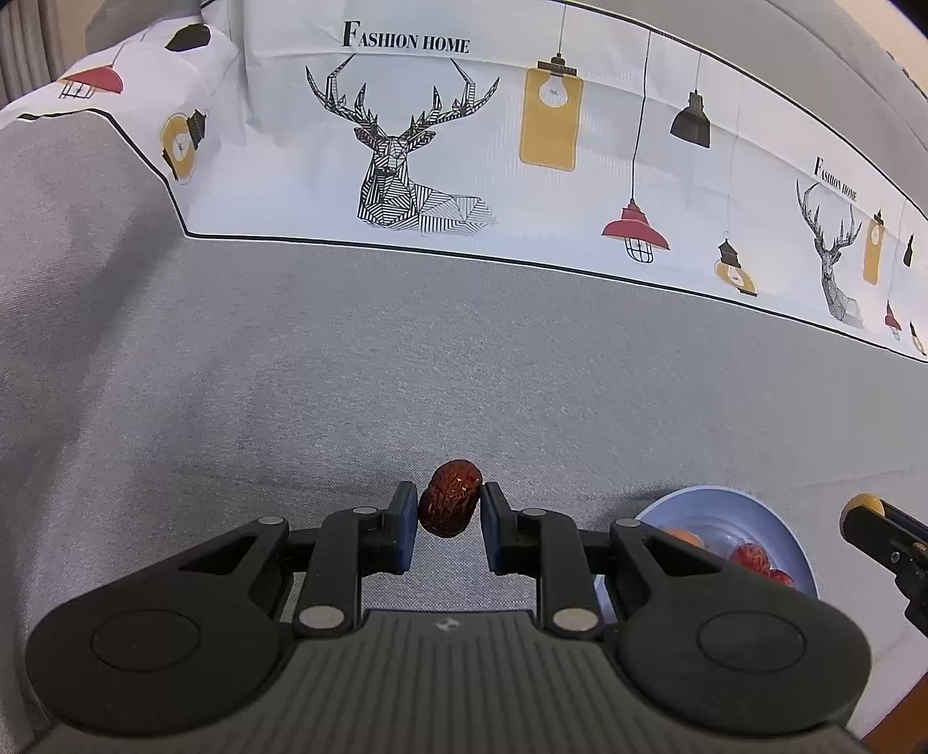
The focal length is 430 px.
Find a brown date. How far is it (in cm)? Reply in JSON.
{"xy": [449, 498], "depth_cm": 14.6}
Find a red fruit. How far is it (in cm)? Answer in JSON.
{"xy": [749, 556], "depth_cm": 20.9}
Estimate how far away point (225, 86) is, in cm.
30.8
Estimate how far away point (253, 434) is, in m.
0.239
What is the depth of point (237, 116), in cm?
33.9
